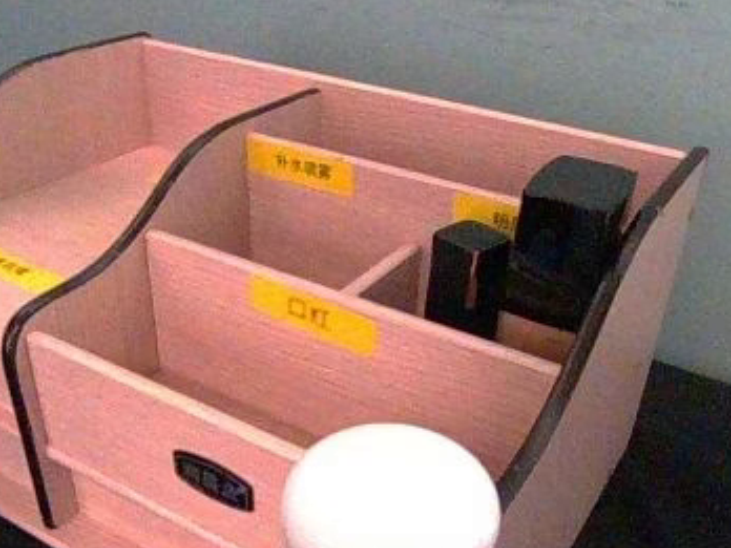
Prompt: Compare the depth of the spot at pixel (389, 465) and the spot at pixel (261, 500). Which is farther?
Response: Farther: the spot at pixel (261, 500)

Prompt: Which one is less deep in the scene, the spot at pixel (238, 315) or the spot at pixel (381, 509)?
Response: Looks like the spot at pixel (381, 509).

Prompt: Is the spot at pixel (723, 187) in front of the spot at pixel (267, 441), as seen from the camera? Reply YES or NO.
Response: NO.

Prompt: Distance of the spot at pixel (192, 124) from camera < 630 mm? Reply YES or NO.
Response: YES.

